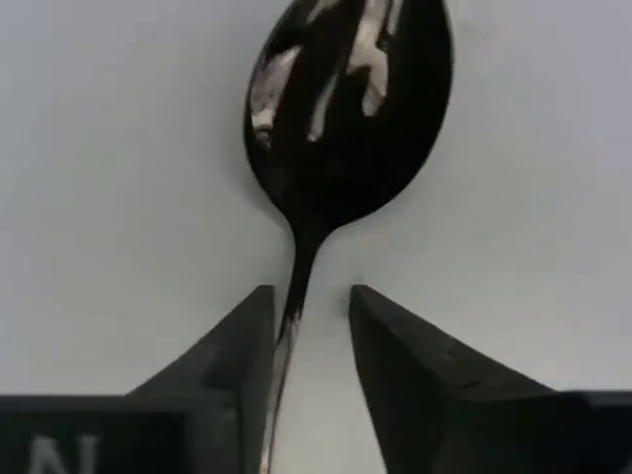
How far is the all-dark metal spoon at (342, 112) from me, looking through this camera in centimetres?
About 8.7 cm

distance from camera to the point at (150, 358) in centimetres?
About 11.3 cm

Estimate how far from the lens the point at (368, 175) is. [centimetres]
About 9.2 cm

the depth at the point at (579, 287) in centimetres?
About 10.8 cm

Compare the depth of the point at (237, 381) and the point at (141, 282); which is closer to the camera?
The point at (237, 381)

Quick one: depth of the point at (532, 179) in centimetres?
About 9.8 cm

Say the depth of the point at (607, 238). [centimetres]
About 10.4 cm

